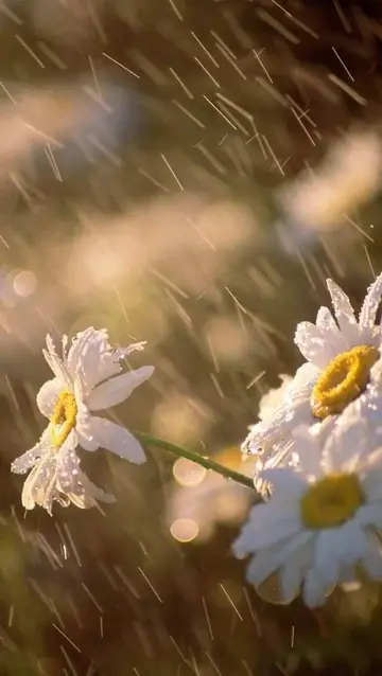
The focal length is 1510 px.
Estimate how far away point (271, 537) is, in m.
0.346
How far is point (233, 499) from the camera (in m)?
0.510
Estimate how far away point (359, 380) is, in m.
0.361
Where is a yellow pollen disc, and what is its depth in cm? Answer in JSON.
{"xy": [331, 501], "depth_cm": 34.6}
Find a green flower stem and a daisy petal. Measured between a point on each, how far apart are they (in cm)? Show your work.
Green flower stem: at (195, 459), depth ≈ 35.8 cm
Daisy petal: at (117, 389), depth ≈ 38.0 cm
Difference in the image plane ≈ 2.5 cm
Depth difference = 38.0 − 35.8 = 2.2 cm
Distance = √(difference in the image plane² + depth difference²) = √(2.5² + 2.2²) = 3.3 cm
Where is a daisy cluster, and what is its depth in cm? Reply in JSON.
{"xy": [79, 420], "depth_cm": 38.4}
